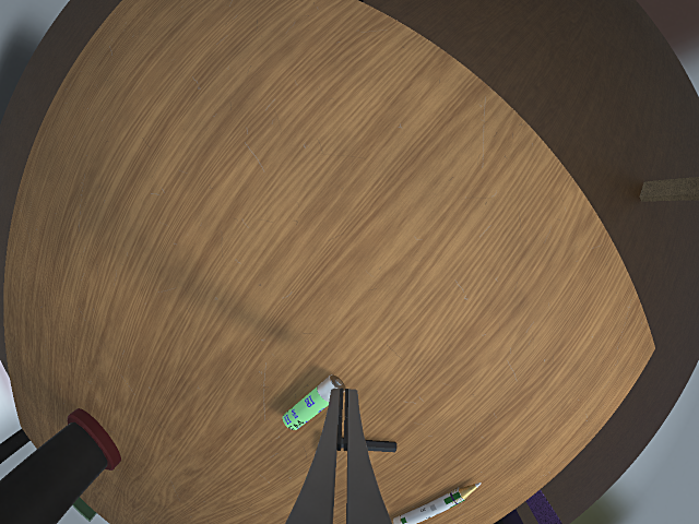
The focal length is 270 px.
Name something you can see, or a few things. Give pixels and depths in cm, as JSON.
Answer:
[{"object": "battery", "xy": [311, 403], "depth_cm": 15.7}, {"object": "marker", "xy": [436, 505], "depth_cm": 17.5}]

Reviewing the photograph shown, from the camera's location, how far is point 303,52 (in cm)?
14.3

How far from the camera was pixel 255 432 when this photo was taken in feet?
0.58

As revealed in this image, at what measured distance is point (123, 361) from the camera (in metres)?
0.17

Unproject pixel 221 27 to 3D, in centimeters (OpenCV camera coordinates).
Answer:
(-9.8, -18.0, 13.8)

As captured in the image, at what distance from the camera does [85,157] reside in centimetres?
15.1

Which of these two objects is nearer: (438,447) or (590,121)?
(438,447)

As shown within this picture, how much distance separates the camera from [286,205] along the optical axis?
0.511 feet

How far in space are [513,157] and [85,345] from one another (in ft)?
1.32

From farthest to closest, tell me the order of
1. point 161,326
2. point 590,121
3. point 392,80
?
point 590,121
point 161,326
point 392,80

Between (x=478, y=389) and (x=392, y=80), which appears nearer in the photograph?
(x=392, y=80)

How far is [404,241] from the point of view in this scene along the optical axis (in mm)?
157

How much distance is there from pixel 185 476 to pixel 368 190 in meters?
0.33

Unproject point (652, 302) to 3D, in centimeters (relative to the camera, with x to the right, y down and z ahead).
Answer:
(228.5, 30.9, 112.1)

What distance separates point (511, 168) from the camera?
150 millimetres

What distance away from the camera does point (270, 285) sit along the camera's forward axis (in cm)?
16.2

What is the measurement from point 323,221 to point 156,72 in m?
0.19

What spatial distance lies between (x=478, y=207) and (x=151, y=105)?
24.8cm
